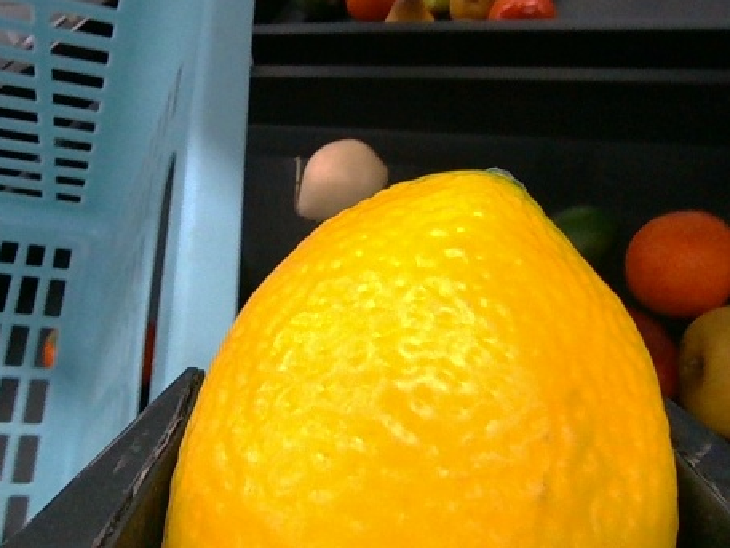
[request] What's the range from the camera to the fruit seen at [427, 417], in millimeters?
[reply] roughly 64 mm
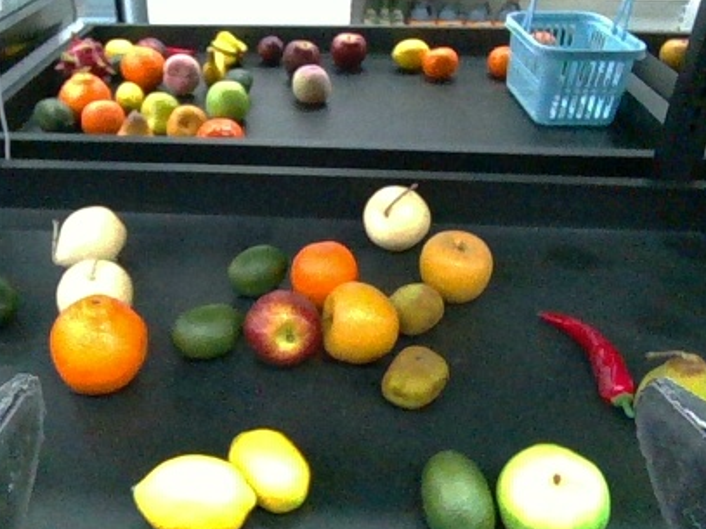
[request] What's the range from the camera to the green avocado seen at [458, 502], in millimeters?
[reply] roughly 561 mm
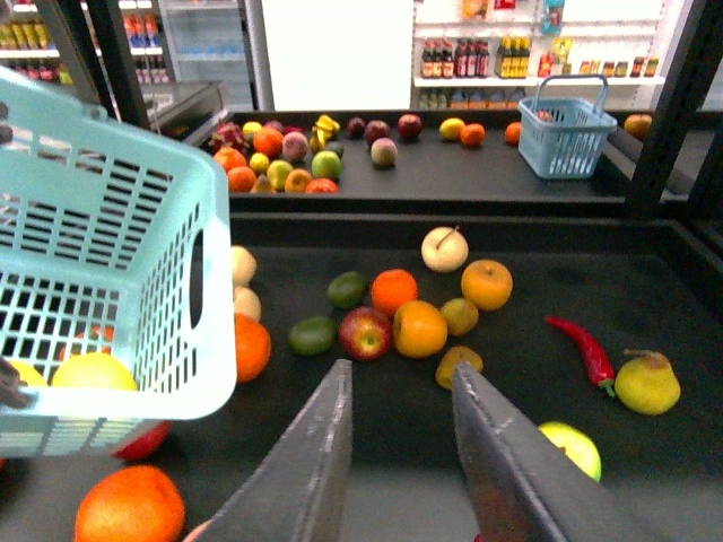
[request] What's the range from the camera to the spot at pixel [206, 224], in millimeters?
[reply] roughly 423 mm
